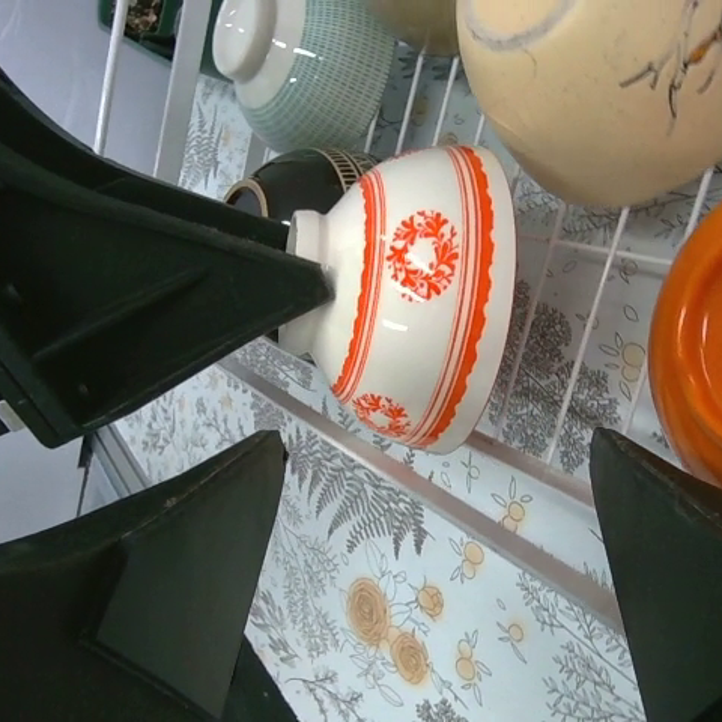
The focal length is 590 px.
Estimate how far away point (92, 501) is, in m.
0.730
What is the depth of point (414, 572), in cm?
33.5
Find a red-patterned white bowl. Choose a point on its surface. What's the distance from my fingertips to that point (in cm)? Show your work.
Where the fingertips would meet: at (435, 444), depth ≈ 14.9 cm
Red-patterned white bowl: at (415, 247), depth ≈ 17.2 cm
Ahead = object depth − fingertip depth = 17.2 − 14.9 = 2.3 cm
Right of the fingertips ≈ -0.6 cm
Down from the fingertips ≈ -5.4 cm
Total distance = √(ahead² + right² + down²) = √(2.3² + (-0.6)² + (-5.4)²) = 5.9 cm
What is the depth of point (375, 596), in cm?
35.7
